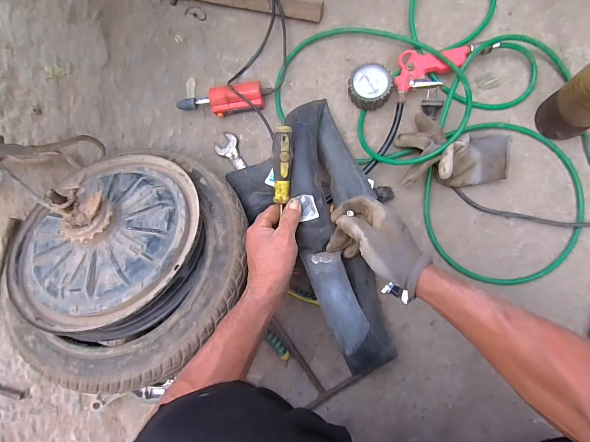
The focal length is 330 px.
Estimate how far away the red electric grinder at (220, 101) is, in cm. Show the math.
Endpoints: (179, 108), (263, 94)
Physical size ≈ 14.6 cm
Size in pixels = √((263 − 179)² + (108 − 94)²) = 85 px
Depth = focal length × physical size ÷ size in pixels = 330 × 14.6 ÷ 85 = 56.7 cm
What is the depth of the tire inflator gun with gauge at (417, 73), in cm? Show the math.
Endpoints: (354, 104), (499, 42)
Physical size ≈ 26.4 cm
Size in pixels = √((499 − 354)² + (104 − 42)²) = 158 px
Depth = focal length × physical size ÷ size in pixels = 330 × 26.4 ÷ 158 = 55.1 cm
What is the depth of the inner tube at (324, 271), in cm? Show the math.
Endpoints: (267, 160), (378, 367)
Physical size ≈ 34.7 cm
Size in pixels = √((378 − 267)² + (367 − 160)²) = 235 px
Depth = focal length × physical size ÷ size in pixels = 330 × 34.7 ÷ 235 = 48.7 cm
